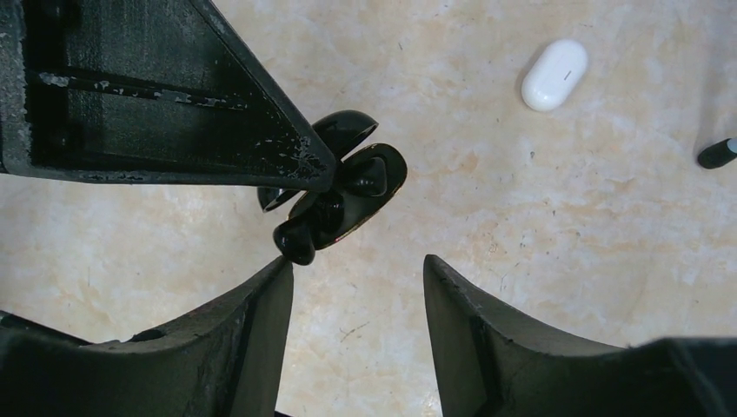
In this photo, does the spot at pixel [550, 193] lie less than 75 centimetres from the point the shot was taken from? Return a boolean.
true

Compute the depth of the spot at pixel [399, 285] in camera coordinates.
34.6 centimetres from the camera.

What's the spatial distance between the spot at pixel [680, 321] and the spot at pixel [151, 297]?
49.0 centimetres

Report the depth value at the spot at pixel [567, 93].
Roughly 32.3 centimetres.

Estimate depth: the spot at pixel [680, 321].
It's roughly 33.6 centimetres from the lens.

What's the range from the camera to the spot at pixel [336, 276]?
34.9 centimetres or so.

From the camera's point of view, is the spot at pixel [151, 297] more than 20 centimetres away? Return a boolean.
true

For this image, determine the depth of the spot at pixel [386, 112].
The spot at pixel [386, 112] sits about 34.8 centimetres away.

